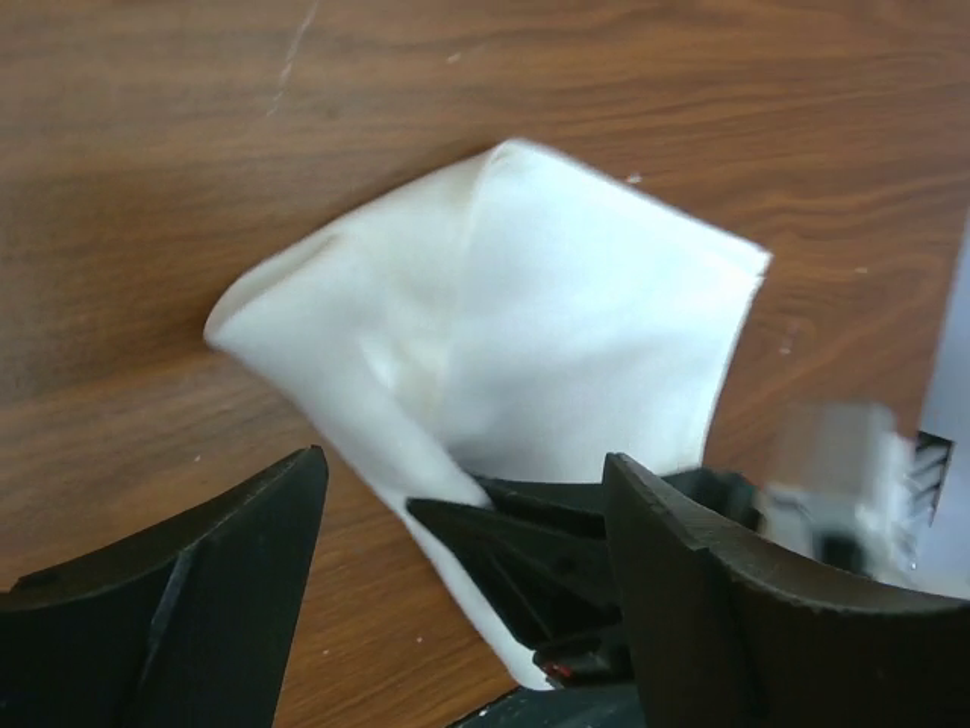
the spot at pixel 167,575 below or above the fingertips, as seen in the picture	Below.
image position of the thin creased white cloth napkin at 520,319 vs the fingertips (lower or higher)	Higher.
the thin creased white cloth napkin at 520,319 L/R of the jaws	Right.
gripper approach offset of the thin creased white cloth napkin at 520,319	11 centimetres.
